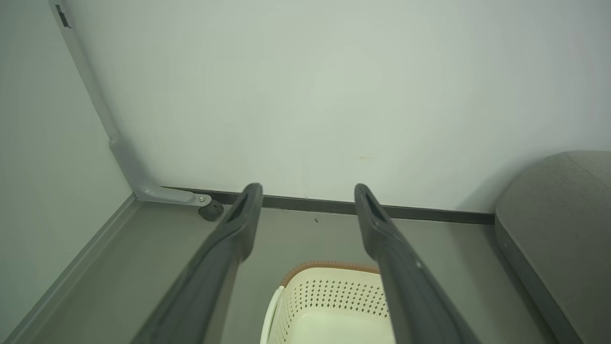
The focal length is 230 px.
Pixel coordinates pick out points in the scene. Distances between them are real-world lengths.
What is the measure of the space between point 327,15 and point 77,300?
0.77 metres

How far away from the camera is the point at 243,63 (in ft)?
1.52

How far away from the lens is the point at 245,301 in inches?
19.83

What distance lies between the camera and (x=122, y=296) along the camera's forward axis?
48.2 cm

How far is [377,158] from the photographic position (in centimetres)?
59.6

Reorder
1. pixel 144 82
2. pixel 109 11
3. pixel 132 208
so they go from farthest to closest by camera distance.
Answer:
pixel 132 208, pixel 144 82, pixel 109 11

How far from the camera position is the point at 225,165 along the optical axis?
2.055ft

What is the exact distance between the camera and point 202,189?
0.69 metres

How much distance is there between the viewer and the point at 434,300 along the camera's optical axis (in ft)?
0.20

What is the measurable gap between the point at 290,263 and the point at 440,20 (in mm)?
597

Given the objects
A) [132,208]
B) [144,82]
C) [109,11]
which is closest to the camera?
[109,11]

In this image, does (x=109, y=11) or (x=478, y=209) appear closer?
(x=109, y=11)

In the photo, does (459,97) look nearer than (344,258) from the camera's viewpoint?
Yes

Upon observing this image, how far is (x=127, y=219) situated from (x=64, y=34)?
440 mm

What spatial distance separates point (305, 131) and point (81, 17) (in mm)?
498

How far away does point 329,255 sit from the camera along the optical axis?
0.61 m

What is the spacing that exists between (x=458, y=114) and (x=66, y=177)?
833mm

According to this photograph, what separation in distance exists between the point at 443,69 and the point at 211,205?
641 millimetres

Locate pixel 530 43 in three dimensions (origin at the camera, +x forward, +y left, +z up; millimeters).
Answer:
(410, -421, 263)

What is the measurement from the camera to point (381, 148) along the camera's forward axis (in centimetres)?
57.5

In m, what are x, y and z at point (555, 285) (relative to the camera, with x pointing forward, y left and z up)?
(0.447, -0.514, -0.215)

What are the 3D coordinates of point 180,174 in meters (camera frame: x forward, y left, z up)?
(0.652, 0.360, 0.022)

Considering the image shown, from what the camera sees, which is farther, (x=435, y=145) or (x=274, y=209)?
(x=274, y=209)
